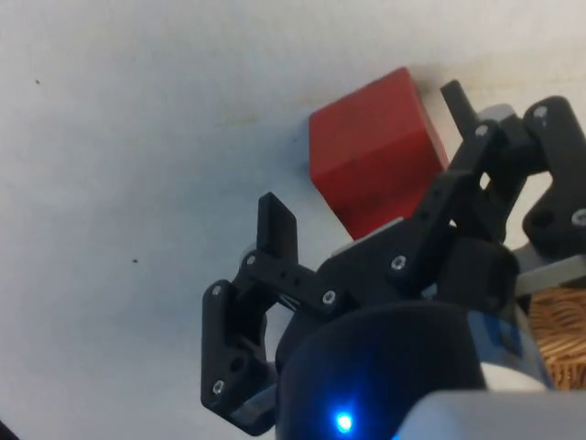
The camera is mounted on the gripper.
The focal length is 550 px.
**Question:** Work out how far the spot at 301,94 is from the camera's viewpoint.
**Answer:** I'd say 253 mm.

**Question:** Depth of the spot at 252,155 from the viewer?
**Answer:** It's about 275 mm away.

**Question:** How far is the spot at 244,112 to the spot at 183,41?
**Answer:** About 41 mm, straight-line.

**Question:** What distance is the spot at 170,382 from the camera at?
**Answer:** 407 mm or so.

